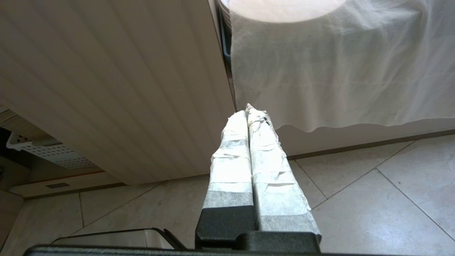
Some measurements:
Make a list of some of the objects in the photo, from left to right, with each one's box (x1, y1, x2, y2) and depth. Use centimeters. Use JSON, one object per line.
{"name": "beige cabinet door", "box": [0, 0, 235, 184], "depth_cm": 39.7}
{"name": "beige cabinet door", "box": [0, 191, 23, 245], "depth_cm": 74.2}
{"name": "white plastic basket", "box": [6, 132, 95, 169], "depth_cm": 67.2}
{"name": "white cloth", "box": [230, 0, 455, 132], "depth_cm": 39.5}

